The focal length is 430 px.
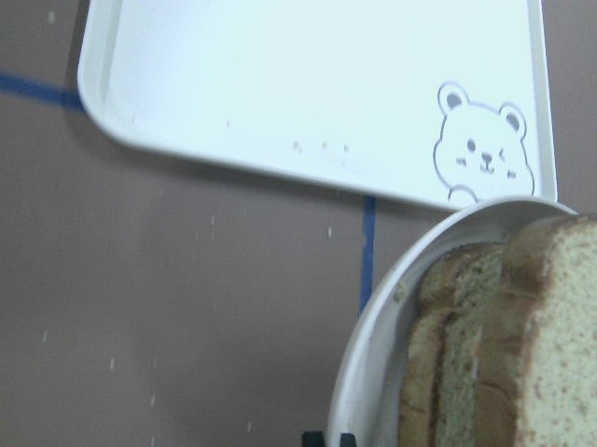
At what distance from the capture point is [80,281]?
226mm

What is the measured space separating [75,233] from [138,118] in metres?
0.07

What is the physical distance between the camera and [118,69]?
0.826ft

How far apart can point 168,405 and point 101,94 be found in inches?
6.96

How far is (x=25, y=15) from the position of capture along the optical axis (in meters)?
0.24

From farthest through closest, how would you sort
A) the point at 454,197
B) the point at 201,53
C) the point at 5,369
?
the point at 454,197
the point at 201,53
the point at 5,369

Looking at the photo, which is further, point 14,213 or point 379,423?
point 14,213

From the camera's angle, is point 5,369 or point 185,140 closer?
point 5,369

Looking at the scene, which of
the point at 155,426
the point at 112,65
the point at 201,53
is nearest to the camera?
the point at 155,426

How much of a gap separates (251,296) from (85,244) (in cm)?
9.7

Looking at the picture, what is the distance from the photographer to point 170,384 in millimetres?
236

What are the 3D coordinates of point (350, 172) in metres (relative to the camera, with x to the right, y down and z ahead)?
(0.036, -0.037, 0.304)

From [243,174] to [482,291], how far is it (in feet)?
0.54

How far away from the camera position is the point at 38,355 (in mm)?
213

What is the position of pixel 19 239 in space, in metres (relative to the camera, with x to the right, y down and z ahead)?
(-0.141, 0.007, 0.218)

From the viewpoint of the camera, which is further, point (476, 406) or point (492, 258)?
point (492, 258)

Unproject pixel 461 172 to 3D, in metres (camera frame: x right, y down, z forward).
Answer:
(0.130, -0.043, 0.348)

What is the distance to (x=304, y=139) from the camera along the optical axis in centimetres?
29.4

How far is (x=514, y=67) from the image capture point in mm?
402

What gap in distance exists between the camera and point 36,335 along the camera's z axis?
0.21 m

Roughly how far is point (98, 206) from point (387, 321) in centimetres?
16.6

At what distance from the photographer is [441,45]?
36.6 centimetres

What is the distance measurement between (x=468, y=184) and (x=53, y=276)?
29.7cm
